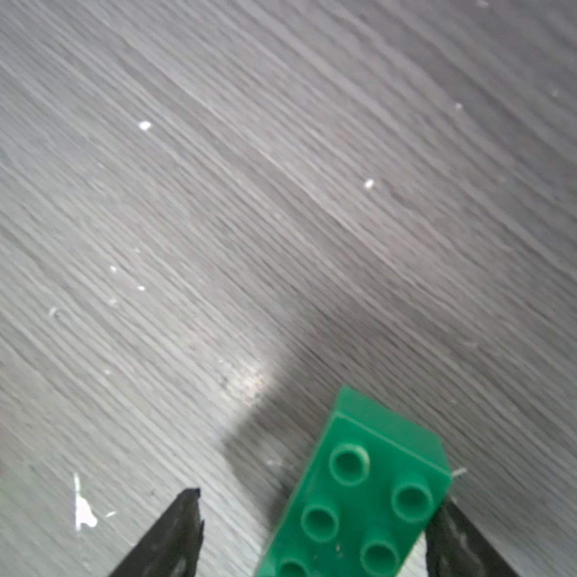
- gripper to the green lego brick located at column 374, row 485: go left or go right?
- The lateral correction needed for the green lego brick located at column 374, row 485 is to the right.
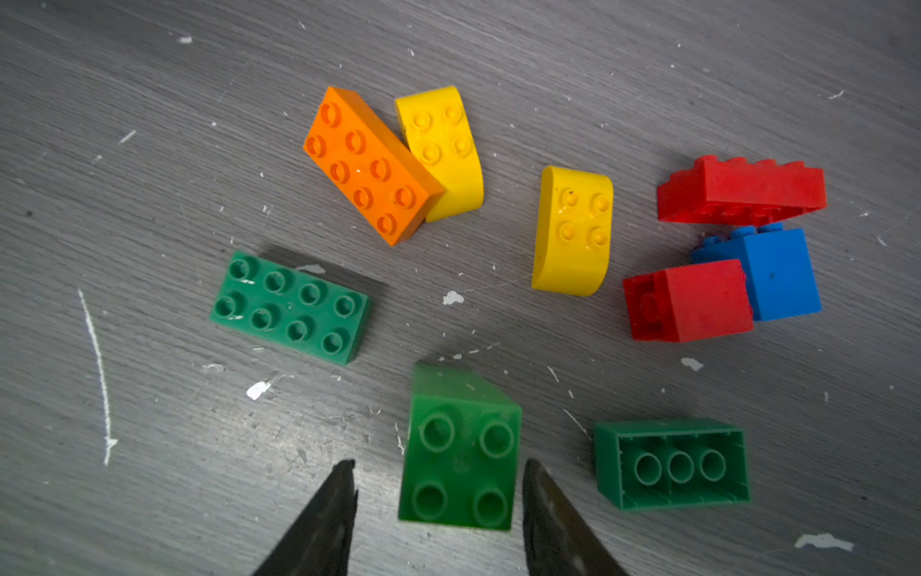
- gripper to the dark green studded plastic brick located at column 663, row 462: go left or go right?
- The lateral correction needed for the dark green studded plastic brick located at column 663, row 462 is to the right.
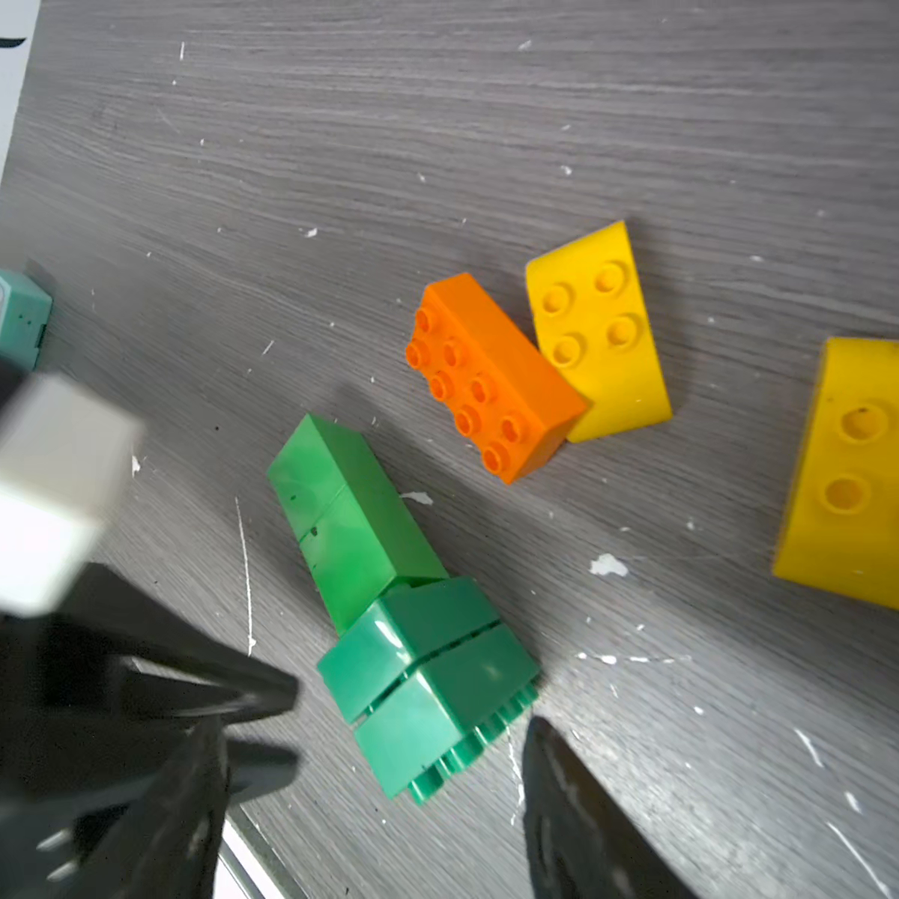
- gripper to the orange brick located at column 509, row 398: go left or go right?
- The lateral correction needed for the orange brick located at column 509, row 398 is to the right.
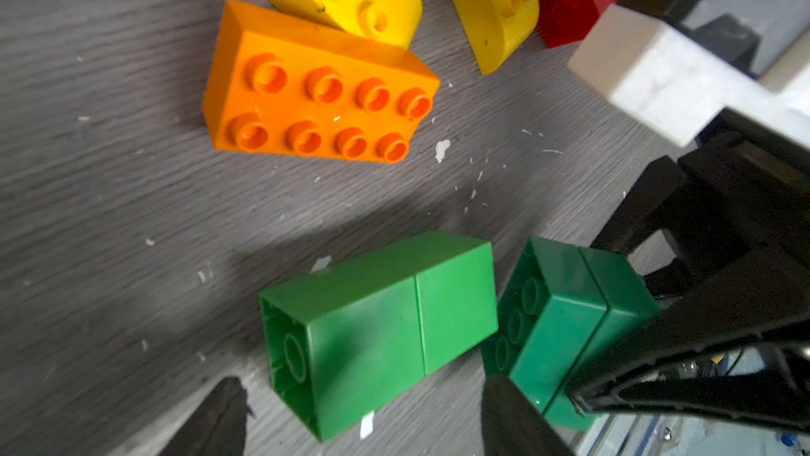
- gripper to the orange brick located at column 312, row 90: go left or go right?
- The lateral correction needed for the orange brick located at column 312, row 90 is to the left.
